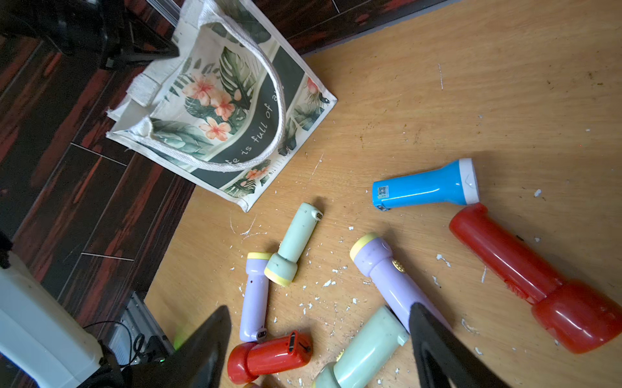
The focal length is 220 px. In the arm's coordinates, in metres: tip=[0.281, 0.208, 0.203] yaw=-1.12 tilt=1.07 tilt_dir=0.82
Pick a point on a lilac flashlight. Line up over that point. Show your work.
Lilac flashlight: pixel (387, 275)
Where the gripper would land: (409, 320)
Offset right in the image: about -0.014 m
Offset up in the image: about 0.040 m
Image right, in the arm's axes = (cos(yaw), sin(yaw)) = (cos(-1.12), sin(-1.12)) = (0.436, -0.900)
Image up, in the arm's axes = (-sin(yaw), cos(yaw)) = (0.900, 0.436)
Move = offset right * image right + offset up * image up = -0.014 * (0.436, -0.900) + 0.040 * (0.900, 0.436) = (0.030, 0.030) m
Goal = tip + move = (0.281, 0.208) + (0.030, 0.030) = (0.311, 0.238) m
Length of the move = sqrt(0.030^2 + 0.030^2) = 0.042 m
Lined up before the move (within 0.02 m)? 0.042 >= 0.02, so no
